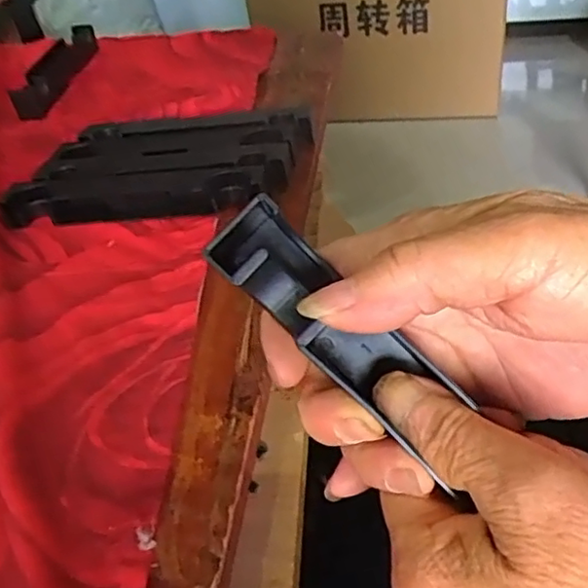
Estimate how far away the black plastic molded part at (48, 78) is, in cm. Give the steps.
Opposite edges: (93, 29), (17, 115)
Physical size ≈ 12.5 cm
Size in the image = √((93 - 17)² + (115 - 29)²) = 115 px
Focal length ≈ 640 px
Distance = focal length · physical size / size in the image = 640 · 12.5 / 115 = 69.6 cm
